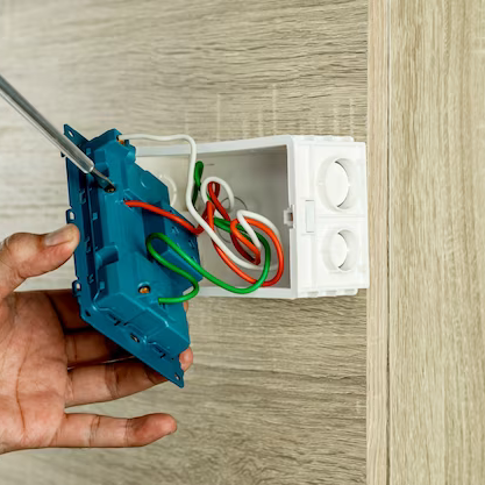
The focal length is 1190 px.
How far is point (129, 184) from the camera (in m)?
0.521
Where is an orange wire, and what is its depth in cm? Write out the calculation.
Pixel: (234, 237)
Endpoints: (127, 200), (284, 265)
Size in pixels = sqrt((284 - 127)**2 + (265 - 200)**2) = 170 px
Real size ~ 7.5 cm
Distance from the camera = focal length * real size / size in pixels = 1190 * 7.5 / 170 = 52.5 cm
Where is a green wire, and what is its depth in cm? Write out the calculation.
Pixel: (201, 269)
Endpoints: (154, 258), (269, 271)
Size in pixels = sqrt((269 - 154)**2 + (271 - 258)**2) = 116 px
Real size ~ 5.1 cm
Distance from the camera = focal length * real size / size in pixels = 1190 * 5.1 / 116 = 52.3 cm
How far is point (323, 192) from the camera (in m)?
0.532
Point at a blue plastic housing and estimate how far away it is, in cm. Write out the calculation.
Pixel: (126, 257)
Endpoints: (95, 138), (170, 380)
Size in pixels = sqrt((170 - 95)**2 + (380 - 138)**2) = 253 px
Real size ~ 11.0 cm
Distance from the camera = focal length * real size / size in pixels = 1190 * 11.0 / 253 = 51.7 cm
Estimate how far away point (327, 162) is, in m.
0.531
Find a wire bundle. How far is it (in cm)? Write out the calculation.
Pixel: (211, 227)
Endpoints: (129, 135), (266, 286)
Size in pixels = sqrt((266 - 129)**2 + (286 - 135)**2) = 204 px
Real size ~ 9.2 cm
Distance from the camera = focal length * real size / size in pixels = 1190 * 9.2 / 204 = 53.7 cm
